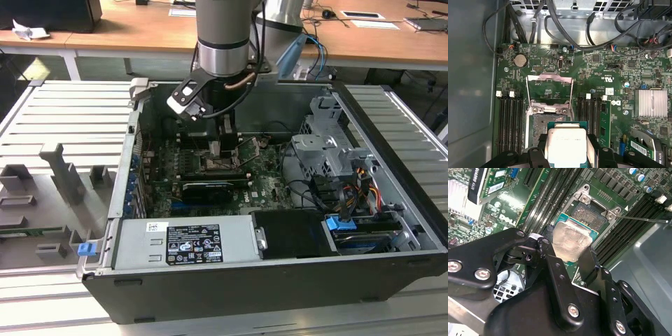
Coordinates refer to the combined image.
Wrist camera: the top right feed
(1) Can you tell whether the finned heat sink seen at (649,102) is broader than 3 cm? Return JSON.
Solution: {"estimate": true}
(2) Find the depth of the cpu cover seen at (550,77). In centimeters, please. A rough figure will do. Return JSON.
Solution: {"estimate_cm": 22}
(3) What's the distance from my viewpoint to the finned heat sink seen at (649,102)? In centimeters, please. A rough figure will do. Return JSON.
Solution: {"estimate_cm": 21}
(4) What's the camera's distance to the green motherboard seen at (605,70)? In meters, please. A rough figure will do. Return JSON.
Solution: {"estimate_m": 0.23}
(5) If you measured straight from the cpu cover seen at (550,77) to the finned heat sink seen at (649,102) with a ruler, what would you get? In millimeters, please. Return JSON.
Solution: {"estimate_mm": 158}
